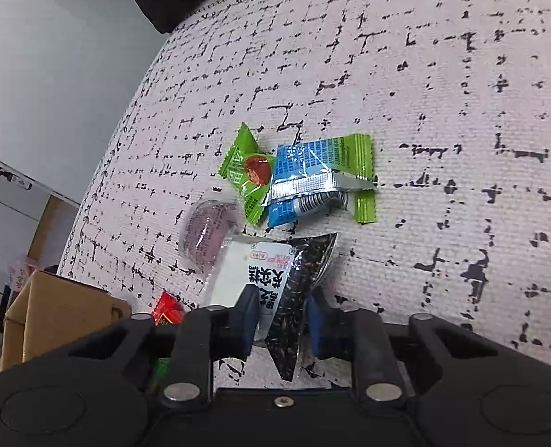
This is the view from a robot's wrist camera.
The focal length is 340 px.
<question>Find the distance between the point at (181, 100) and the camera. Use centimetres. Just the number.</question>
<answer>36.2</answer>
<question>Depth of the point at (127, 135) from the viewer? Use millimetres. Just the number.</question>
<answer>440</answer>
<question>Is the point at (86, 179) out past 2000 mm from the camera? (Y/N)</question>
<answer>N</answer>
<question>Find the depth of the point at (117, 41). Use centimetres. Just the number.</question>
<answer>121.4</answer>
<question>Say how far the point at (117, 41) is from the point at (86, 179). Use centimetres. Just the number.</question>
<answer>60.8</answer>
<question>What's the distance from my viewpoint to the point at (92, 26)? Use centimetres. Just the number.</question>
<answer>111.6</answer>
